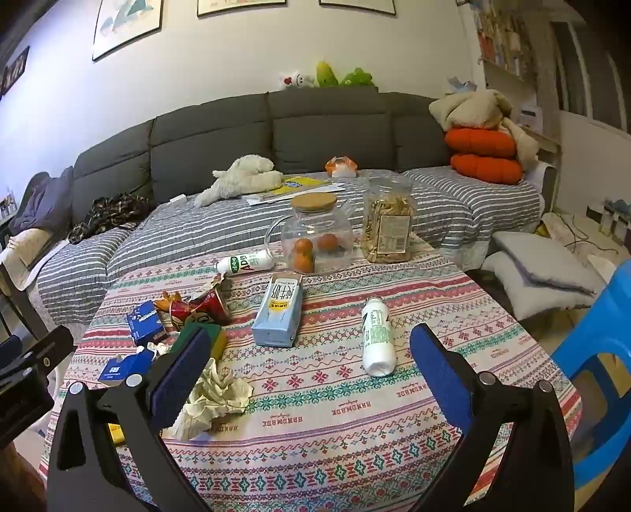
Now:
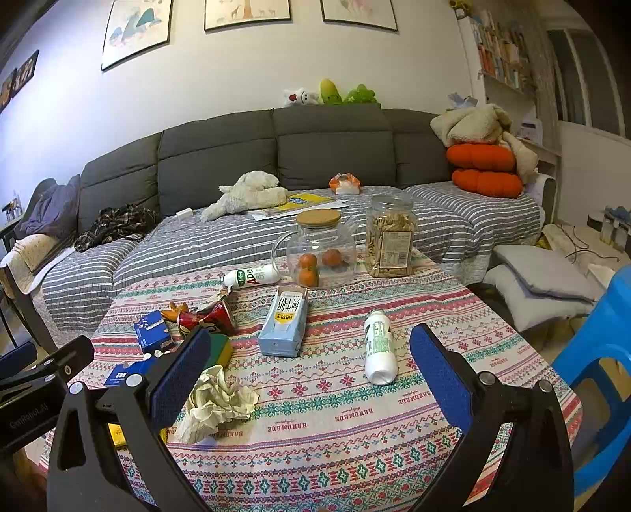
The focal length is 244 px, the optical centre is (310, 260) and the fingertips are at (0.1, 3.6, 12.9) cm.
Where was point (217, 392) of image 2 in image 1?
[209, 386]
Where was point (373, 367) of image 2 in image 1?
[371, 358]
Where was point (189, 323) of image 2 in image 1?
[181, 313]
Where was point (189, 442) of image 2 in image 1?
[183, 438]
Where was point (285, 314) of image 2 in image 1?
[279, 302]
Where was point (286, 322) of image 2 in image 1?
[280, 310]
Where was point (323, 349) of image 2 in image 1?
[319, 339]
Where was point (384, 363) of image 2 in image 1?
[382, 354]
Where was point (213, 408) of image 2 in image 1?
[206, 402]
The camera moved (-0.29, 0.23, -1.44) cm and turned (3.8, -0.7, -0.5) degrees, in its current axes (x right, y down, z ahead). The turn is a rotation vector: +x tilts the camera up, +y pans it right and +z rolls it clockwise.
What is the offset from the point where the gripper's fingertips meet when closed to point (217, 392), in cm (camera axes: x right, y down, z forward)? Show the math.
Match in image 1: (209, 386)
Lens distortion: too large to triangulate
Estimated depth ≈ 21.7 cm
Right of the camera ≈ -10.0 cm
Down from the camera ≈ 14.1 cm
Offset = (right, down, depth) - fingertips = (-10.0, 14.1, 21.7) - (0.1, 3.6, 12.9) = (-10.1, 10.5, 8.8) cm
Between the fingers? no
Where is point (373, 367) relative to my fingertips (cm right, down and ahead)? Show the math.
Match in image 1: (371, 358)
Lens distortion: too large to triangulate
Estimated depth ≈ 24.4 cm
Right of the camera ≈ 6.9 cm
Down from the camera ≈ 11.8 cm
Offset = (right, down, depth) - fingertips = (6.9, 11.8, 24.4) - (0.1, 3.6, 12.9) = (6.8, 8.2, 11.5) cm
Between the fingers? no
